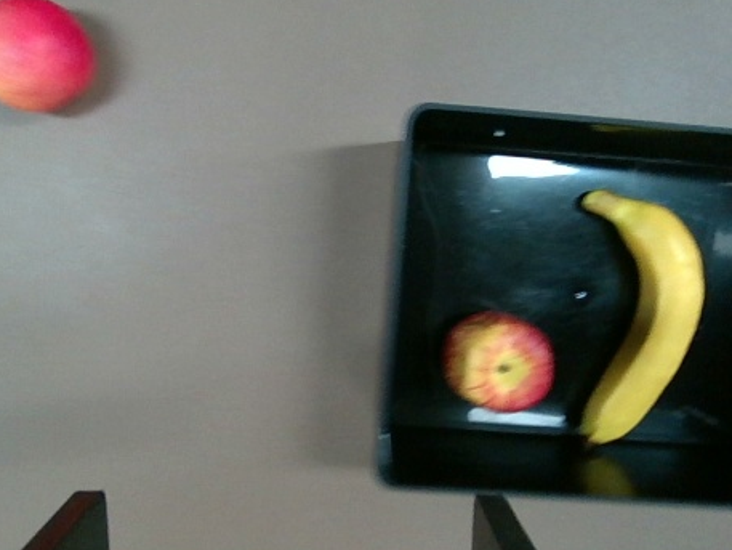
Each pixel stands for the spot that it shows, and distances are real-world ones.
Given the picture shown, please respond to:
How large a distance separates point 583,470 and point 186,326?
313 mm

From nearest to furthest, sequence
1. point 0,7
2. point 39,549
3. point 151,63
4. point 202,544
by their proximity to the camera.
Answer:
1. point 39,549
2. point 0,7
3. point 151,63
4. point 202,544

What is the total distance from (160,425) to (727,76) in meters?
0.511

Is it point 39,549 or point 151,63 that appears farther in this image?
point 151,63

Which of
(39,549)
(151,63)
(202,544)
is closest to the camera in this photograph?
(39,549)

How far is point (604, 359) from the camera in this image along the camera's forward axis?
19.76 inches

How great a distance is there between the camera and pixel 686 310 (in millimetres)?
458

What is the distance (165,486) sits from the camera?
489 mm

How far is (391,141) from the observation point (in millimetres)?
473

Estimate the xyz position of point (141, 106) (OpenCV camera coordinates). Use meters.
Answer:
(-0.168, -0.126, 0.457)

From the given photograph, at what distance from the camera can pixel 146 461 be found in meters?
0.485

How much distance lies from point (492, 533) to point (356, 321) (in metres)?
0.356

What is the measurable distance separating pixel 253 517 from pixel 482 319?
0.804 ft

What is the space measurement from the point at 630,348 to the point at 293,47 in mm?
341

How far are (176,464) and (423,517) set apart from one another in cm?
20.6

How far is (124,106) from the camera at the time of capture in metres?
0.457

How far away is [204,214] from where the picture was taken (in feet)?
1.538

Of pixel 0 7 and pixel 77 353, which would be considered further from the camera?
pixel 77 353

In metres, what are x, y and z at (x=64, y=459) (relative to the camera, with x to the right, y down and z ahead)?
(-0.243, 0.149, 0.481)

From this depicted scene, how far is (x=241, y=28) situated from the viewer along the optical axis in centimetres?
45.6

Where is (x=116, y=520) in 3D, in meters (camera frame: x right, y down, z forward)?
(-0.205, 0.201, 0.489)

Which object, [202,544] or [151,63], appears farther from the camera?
[202,544]

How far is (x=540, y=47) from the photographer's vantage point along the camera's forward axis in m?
0.472
